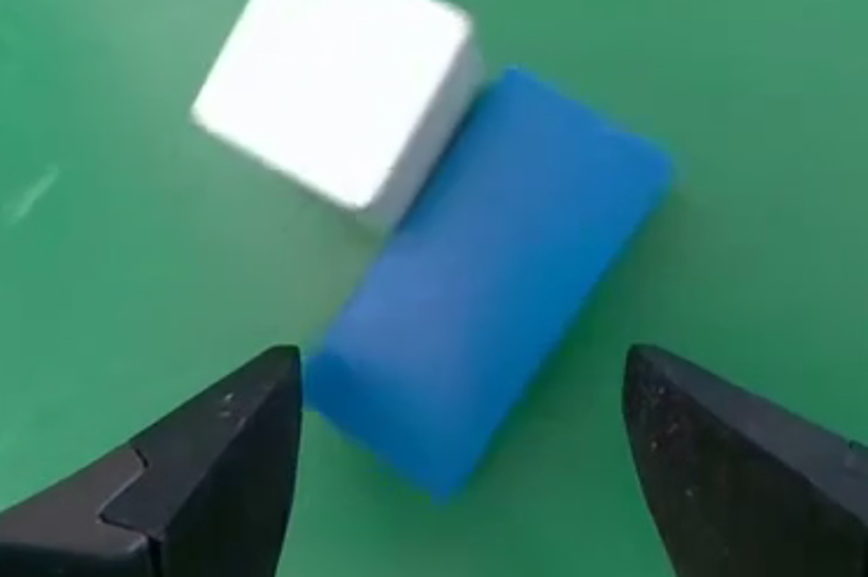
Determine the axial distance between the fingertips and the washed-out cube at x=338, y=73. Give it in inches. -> Roughly 0.3 in.
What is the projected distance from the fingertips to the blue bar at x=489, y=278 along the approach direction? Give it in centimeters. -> Roughly 0.8 cm.
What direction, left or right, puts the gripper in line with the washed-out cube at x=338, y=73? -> Left.
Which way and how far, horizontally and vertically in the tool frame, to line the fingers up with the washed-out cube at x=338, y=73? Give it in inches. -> 0.7 in left, 1.7 in up.
